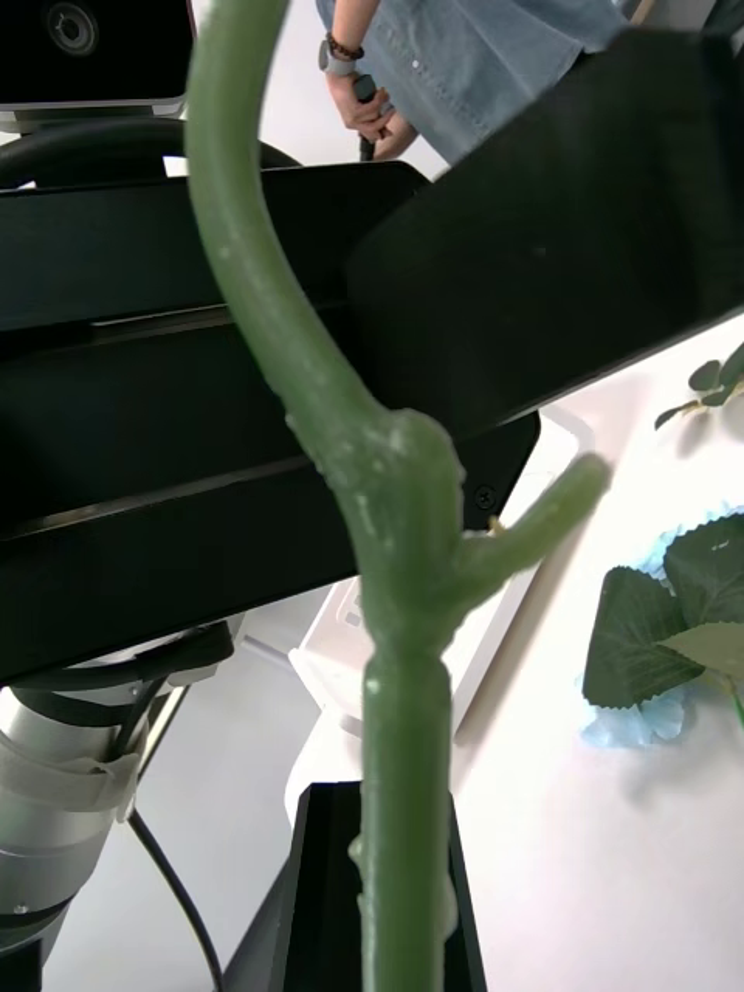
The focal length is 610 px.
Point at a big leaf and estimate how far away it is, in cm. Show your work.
Pixel: (626, 656)
Endpoints: (604, 577), (649, 697)
Apparent span = √((649 - 604)² + (697 - 577)²) = 128 px
Physical span ≈ 7.8 cm
Distance from the camera = focal length · physical span / apparent span = 610 · 7.8 / 128 = 37.2 cm
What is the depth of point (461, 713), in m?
0.55
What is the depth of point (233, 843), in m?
2.41
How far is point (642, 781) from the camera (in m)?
0.38
